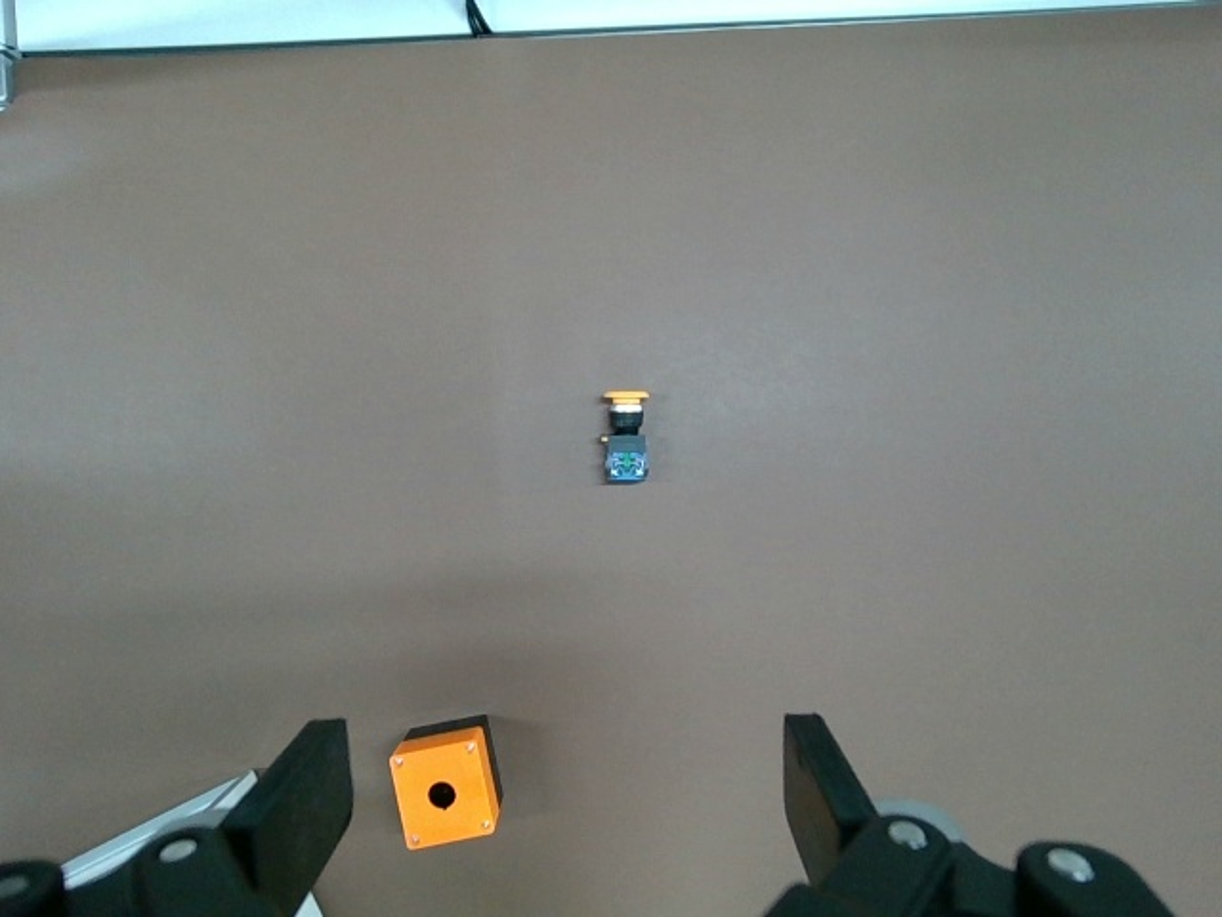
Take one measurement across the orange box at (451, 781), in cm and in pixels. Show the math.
Physical span ≈ 8.1 cm
Endpoints: (396, 793), (497, 772)
Apparent span = sqrt((497 - 396)^2 + (793 - 772)^2) = 103 px
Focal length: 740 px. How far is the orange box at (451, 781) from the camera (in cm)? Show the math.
Depth = focal length * physical span / apparent span = 740 * 8.1 / 103 = 58.2 cm
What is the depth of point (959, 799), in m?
0.660
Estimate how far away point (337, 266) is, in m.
0.642
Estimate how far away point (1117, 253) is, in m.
0.653
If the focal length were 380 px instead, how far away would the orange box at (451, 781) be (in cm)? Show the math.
Depth = focal length * physical span / apparent span = 380 * 8.1 / 103 = 29.9 cm
